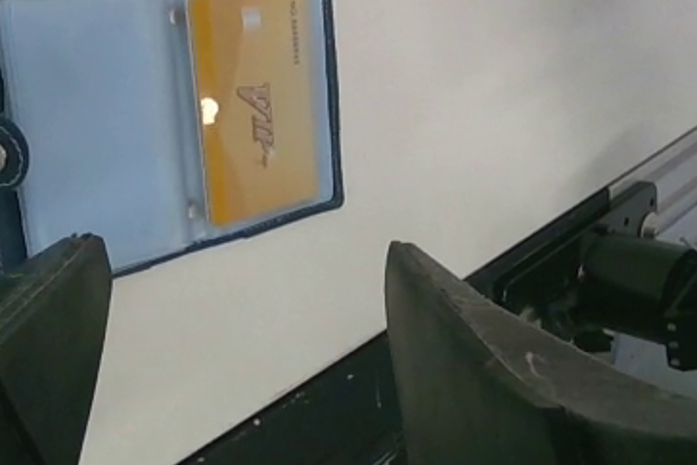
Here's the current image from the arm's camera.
Sorting detections by x ascending, would the card holder located at column 154, row 113 come after or before an object sitting exactly at the image centre?
A. after
B. before
B.
With col = int(2 * x / width), which index would the card holder located at column 154, row 113 get, column 0 or column 1?
A. column 1
B. column 0
B.
